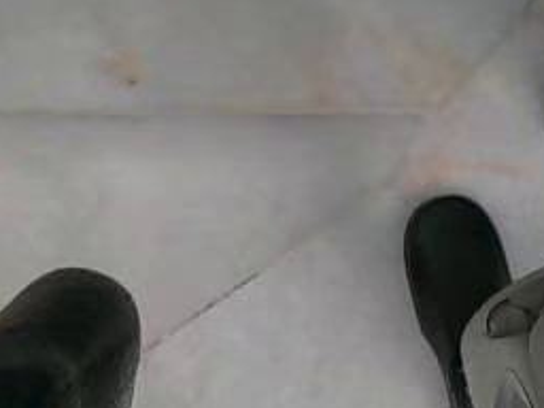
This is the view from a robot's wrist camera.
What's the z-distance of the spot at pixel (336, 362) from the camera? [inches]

24.1 in

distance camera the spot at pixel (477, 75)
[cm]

60.0 cm

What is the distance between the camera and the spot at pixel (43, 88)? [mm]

623 mm

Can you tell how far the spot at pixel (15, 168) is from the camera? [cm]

62.6 cm

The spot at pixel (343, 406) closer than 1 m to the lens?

Yes

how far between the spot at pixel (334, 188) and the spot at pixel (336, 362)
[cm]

12.5 cm

